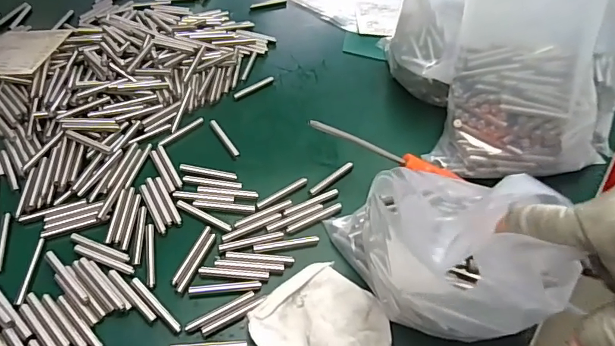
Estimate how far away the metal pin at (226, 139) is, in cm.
49.7
